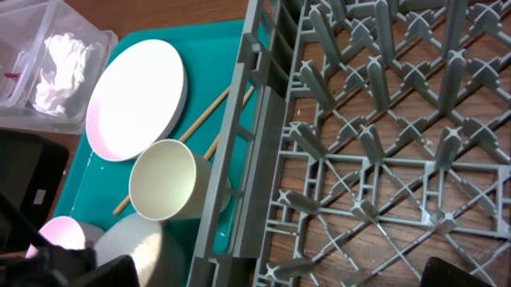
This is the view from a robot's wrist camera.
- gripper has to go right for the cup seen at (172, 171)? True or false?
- false
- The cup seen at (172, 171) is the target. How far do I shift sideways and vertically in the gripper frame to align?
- 10.4cm to the left, 5.5cm down
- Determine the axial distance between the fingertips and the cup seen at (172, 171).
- 18.7cm
